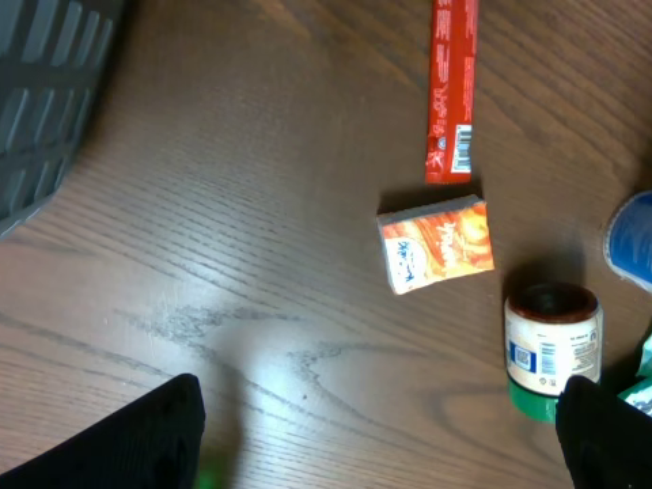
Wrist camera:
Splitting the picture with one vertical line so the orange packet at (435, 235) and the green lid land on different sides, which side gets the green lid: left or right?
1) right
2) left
1)
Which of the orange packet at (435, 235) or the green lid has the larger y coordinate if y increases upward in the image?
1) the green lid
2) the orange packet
2)
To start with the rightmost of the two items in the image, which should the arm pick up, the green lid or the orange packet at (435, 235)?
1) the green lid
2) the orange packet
1)
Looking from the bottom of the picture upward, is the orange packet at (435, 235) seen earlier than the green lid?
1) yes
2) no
2)
